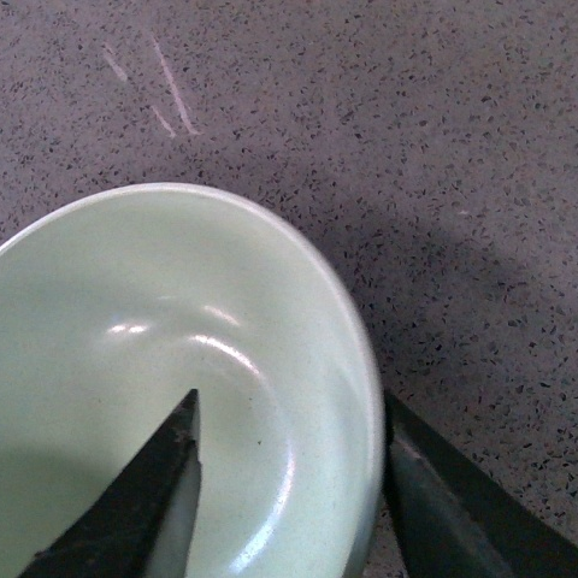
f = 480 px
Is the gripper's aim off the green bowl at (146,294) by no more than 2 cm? no
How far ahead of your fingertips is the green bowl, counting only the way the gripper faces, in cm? 5.8 cm ahead.
